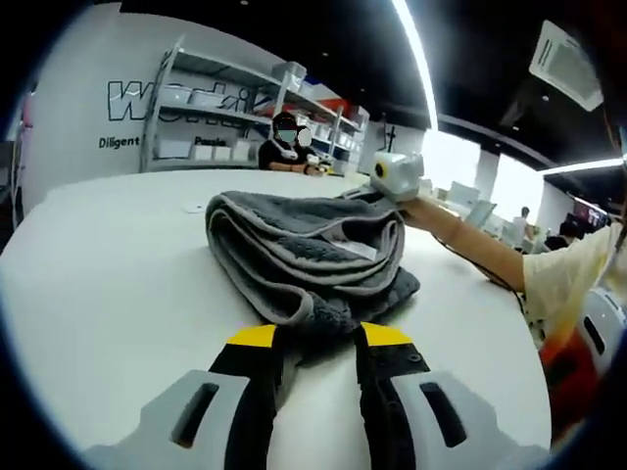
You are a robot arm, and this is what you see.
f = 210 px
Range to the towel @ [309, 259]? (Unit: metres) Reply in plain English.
In camera coordinates, the towel @ [309, 259] has a depth of 0.147 m.
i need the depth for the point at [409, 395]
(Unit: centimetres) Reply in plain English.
Along the camera's viewing axis, the point at [409, 395] is 5.0 cm out.
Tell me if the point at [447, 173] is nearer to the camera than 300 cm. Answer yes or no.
No.
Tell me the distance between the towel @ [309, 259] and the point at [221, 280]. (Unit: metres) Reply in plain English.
The straight-line distance between the towel @ [309, 259] and the point at [221, 280] is 0.096 m.
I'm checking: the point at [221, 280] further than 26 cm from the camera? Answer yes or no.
No.
